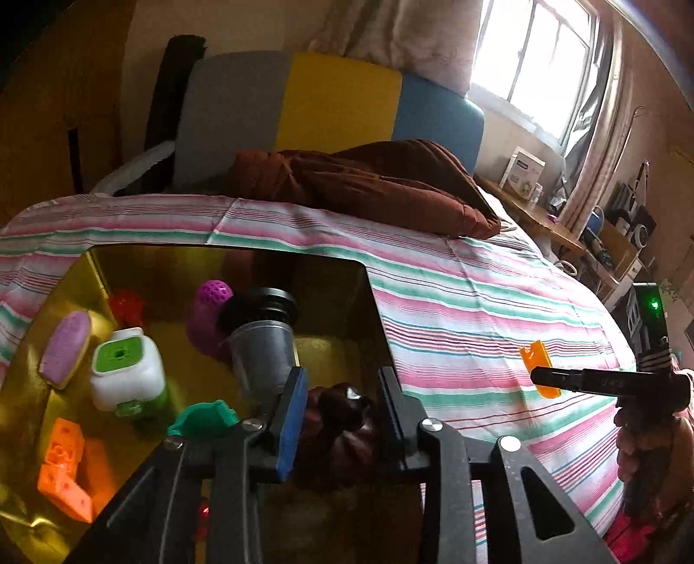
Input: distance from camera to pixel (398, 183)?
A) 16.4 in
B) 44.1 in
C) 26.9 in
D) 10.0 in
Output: A)
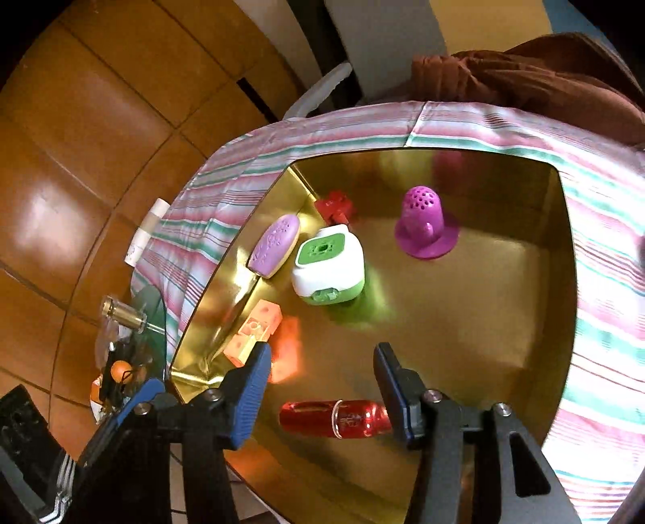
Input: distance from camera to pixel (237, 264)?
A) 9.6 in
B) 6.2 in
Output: A)
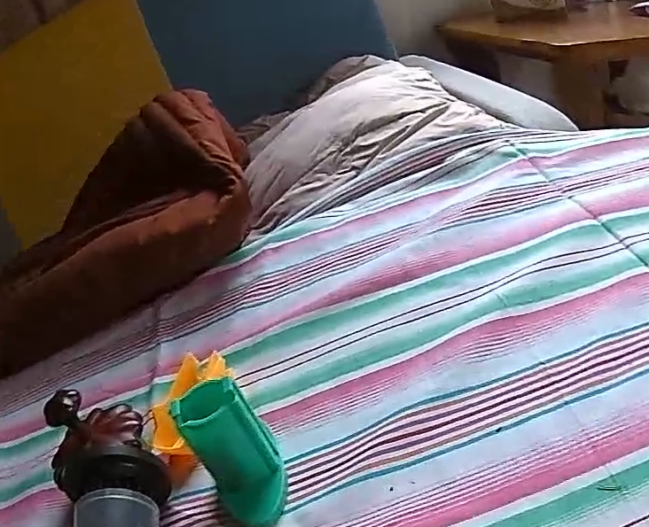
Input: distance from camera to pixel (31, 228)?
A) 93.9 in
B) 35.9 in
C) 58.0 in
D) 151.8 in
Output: B)
